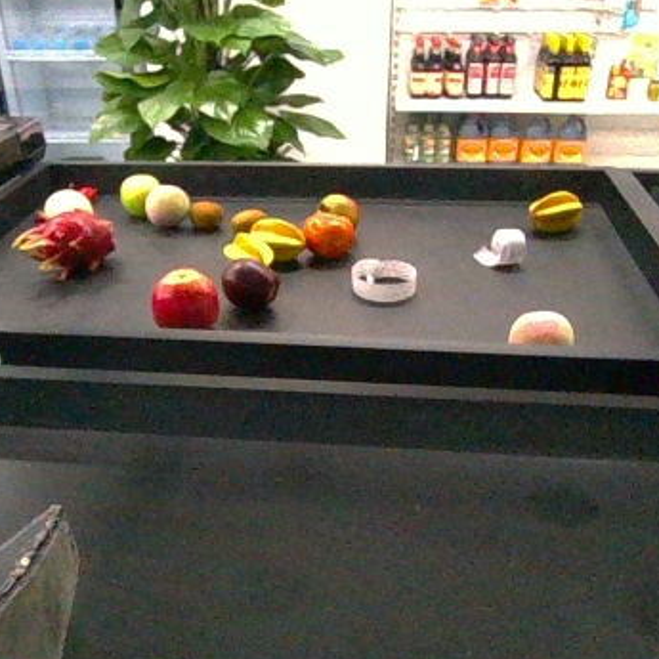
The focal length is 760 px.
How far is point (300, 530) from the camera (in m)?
0.713
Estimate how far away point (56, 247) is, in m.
1.143
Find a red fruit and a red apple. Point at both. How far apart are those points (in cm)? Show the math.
Red fruit: at (69, 241), depth: about 115.2 cm
Red apple: at (184, 293), depth: about 100.6 cm
Difference in the image plane: about 21.8 cm
Depth difference = 115.2 - 100.6 = 14.6 cm
Total distance = sqrt(difference in the image plane^2 + depth difference^2) = sqrt(21.8^2 + 14.6^2) = 26.2 cm
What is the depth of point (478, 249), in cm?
125.1
